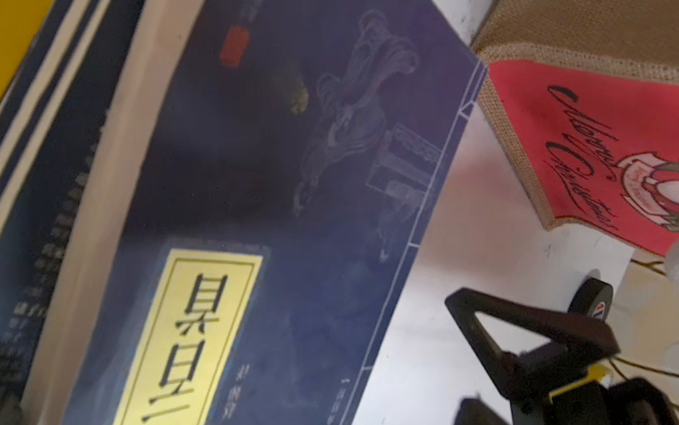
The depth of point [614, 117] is 29.4 cm.
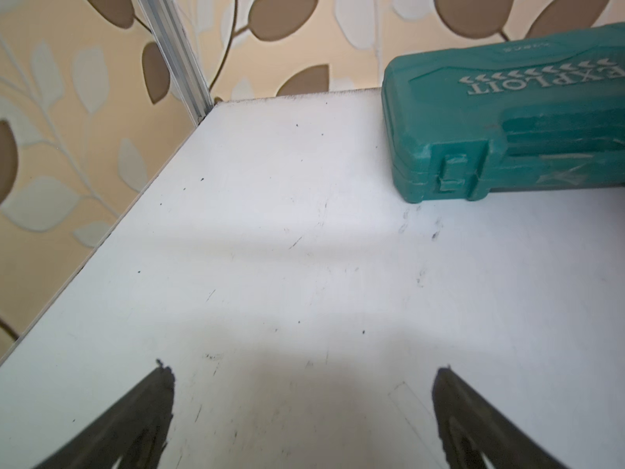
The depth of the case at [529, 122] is 20.8 cm.
